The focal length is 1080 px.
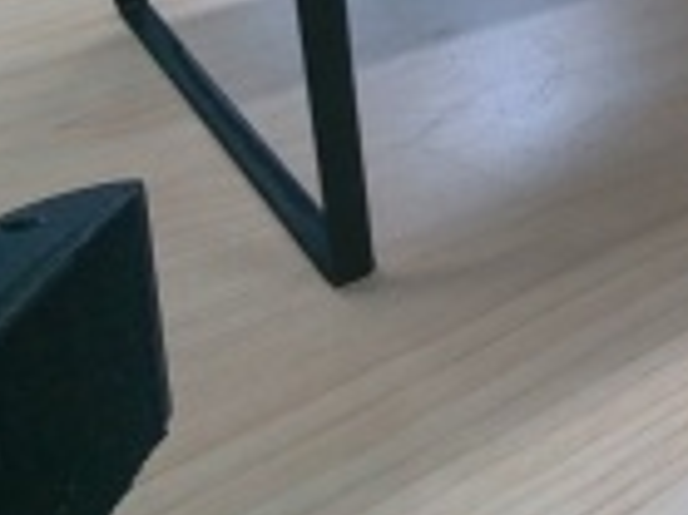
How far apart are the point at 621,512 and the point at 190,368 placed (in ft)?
0.422

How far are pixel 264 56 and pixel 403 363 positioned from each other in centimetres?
19.4

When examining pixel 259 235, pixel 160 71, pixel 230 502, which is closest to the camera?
pixel 230 502

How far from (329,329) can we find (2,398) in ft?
0.811

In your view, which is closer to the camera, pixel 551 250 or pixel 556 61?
pixel 551 250

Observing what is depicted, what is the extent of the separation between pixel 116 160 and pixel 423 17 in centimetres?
15.1

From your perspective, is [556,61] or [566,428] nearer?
[566,428]

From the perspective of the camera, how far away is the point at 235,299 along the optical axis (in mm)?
342

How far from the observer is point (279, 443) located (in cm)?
29.6

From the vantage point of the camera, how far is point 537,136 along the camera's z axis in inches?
15.50

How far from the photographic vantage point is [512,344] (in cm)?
31.3

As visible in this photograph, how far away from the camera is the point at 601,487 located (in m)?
0.272

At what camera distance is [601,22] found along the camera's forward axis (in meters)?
0.460

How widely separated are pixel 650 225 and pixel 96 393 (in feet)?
0.938

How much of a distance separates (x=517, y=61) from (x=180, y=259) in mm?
165

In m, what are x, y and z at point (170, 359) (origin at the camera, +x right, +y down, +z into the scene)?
(-0.048, 0.028, 0.326)

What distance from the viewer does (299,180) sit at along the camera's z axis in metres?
0.391

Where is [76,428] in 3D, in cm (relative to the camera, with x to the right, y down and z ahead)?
(-2.0, 1.3, 8.9)

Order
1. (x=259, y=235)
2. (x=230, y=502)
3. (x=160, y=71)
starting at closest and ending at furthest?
(x=230, y=502) → (x=259, y=235) → (x=160, y=71)

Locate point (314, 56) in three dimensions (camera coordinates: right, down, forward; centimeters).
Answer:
(-0.7, -5.2, 28.2)

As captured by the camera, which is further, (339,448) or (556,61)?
(556,61)

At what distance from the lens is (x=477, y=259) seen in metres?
0.345

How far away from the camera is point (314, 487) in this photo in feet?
0.928
